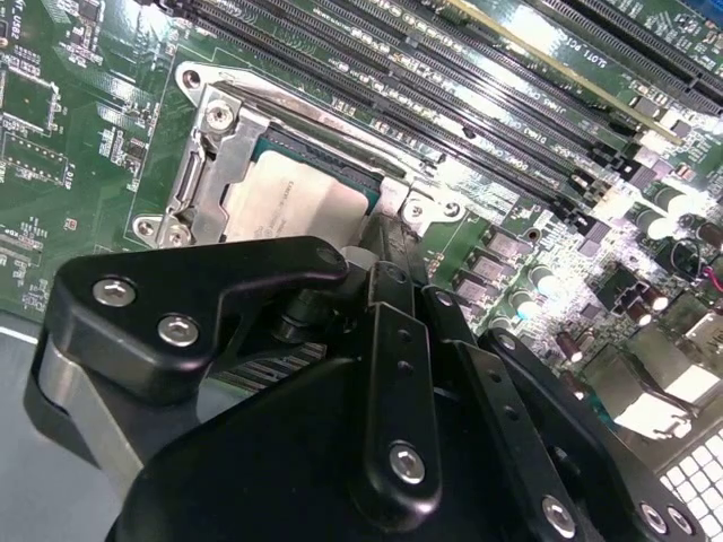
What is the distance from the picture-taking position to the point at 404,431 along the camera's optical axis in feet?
0.221

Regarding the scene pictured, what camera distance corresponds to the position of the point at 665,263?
161 millimetres

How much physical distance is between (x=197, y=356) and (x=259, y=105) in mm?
97

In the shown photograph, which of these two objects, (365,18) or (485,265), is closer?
(365,18)

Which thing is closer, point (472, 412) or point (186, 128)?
point (472, 412)

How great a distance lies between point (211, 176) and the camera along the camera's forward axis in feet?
0.480

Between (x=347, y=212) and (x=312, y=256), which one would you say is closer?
(x=312, y=256)

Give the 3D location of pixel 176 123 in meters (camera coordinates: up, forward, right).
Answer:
(0.047, 0.145, -0.060)

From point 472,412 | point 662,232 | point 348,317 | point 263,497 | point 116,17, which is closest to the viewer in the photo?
point 263,497

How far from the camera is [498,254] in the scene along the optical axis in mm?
163

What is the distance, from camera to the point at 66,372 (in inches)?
2.69

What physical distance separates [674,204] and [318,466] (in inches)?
5.89

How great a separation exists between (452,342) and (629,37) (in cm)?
10.1

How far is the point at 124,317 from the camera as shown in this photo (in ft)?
0.218

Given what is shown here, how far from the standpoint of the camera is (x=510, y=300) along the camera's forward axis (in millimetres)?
176

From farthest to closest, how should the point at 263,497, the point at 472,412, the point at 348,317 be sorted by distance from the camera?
the point at 348,317 > the point at 472,412 > the point at 263,497

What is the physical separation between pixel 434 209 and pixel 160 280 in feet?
0.336

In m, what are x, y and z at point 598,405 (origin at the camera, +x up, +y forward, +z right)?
(-0.061, 0.196, 0.105)

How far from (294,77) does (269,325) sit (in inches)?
3.11

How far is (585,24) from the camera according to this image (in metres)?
0.123

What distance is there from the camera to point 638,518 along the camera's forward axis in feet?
0.247

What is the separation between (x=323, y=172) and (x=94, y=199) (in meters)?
0.084

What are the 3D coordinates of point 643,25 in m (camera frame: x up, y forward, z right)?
(0.072, 0.130, 0.083)
